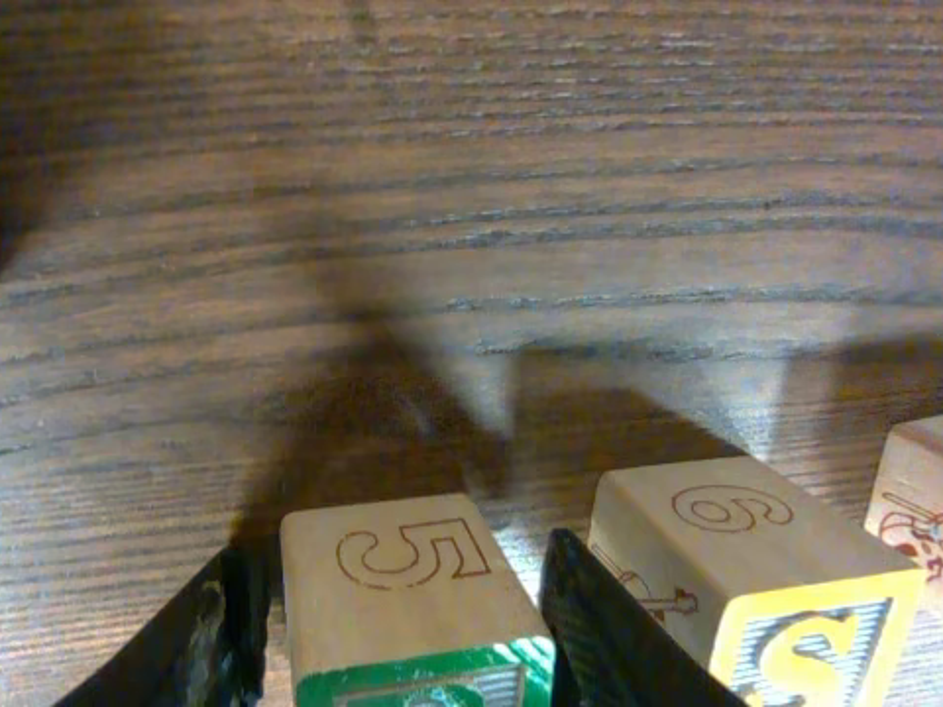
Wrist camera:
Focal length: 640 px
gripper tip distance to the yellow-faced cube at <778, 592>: 54 mm.
